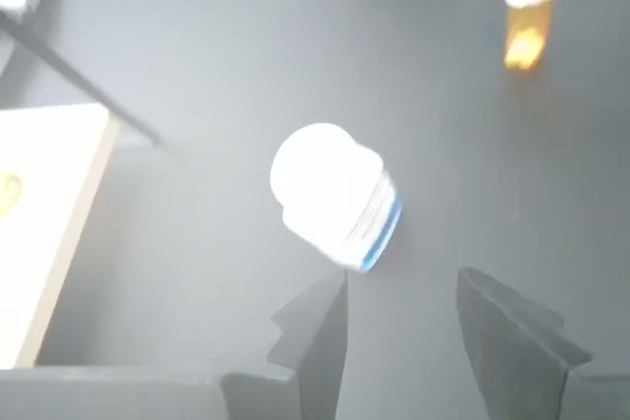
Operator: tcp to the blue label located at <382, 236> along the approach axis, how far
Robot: Still 11.2cm.
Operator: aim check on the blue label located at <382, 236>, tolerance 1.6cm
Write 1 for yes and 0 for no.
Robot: 0
